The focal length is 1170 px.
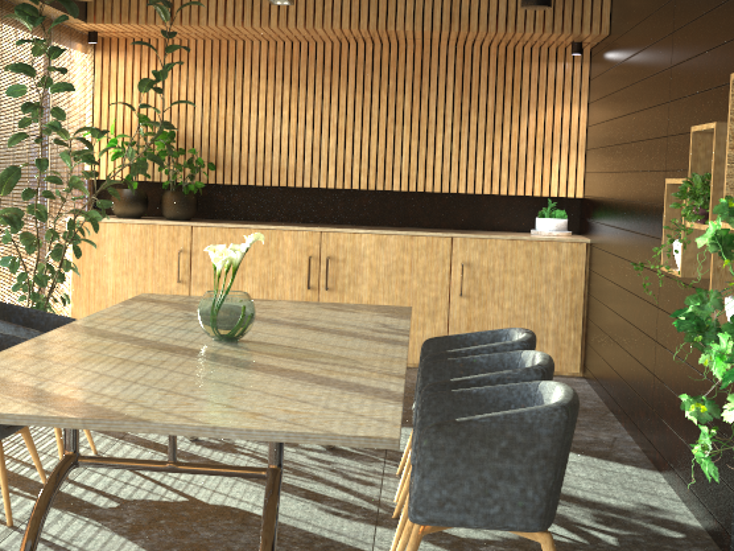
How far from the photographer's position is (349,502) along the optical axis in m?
6.42

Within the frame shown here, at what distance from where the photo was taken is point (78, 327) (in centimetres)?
607

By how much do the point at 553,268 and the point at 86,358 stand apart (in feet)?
21.5

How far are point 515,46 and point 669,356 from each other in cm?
492

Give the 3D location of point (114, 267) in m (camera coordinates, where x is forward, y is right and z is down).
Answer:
(11.12, -2.43, -0.07)

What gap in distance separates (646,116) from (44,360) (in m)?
4.99

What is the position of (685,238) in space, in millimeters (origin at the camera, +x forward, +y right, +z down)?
(5635, 1494, -176)

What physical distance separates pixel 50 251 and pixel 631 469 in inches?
187

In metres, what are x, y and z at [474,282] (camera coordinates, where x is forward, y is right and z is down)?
(10.96, 0.99, 0.06)

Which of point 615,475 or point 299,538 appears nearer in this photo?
point 299,538

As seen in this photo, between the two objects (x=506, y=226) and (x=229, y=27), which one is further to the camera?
(x=506, y=226)

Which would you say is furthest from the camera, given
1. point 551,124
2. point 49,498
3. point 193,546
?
point 551,124

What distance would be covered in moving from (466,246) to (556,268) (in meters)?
0.84

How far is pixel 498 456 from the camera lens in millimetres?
4604

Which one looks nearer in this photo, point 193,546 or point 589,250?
point 193,546

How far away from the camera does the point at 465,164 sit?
11.5 m

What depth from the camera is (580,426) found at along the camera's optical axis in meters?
8.78

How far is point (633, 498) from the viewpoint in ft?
22.4

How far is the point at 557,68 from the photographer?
11363 millimetres

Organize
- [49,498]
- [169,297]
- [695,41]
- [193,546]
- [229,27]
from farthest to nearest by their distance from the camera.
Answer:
[229,27] > [169,297] > [695,41] > [193,546] > [49,498]

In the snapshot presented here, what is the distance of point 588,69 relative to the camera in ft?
37.2

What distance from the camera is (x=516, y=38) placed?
10.7 m

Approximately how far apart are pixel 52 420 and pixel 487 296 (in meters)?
7.40
